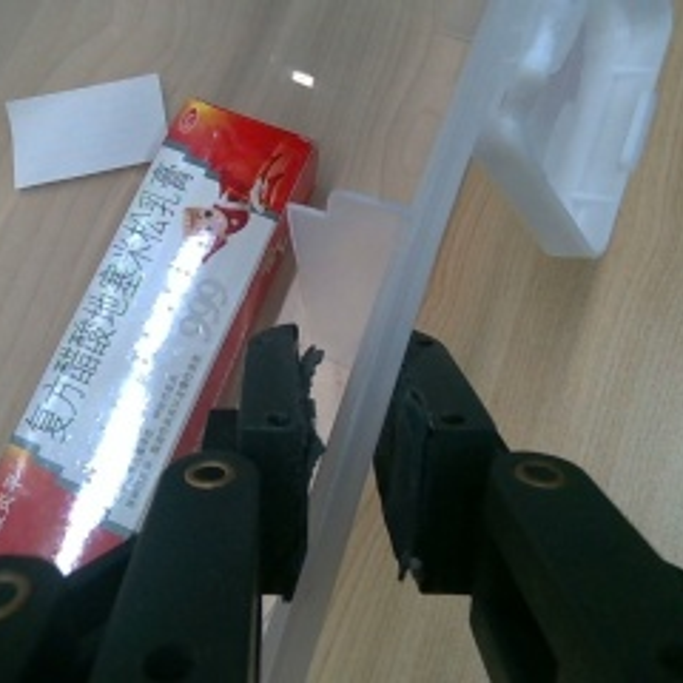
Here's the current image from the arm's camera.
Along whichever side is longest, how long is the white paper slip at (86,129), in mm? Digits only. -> 52
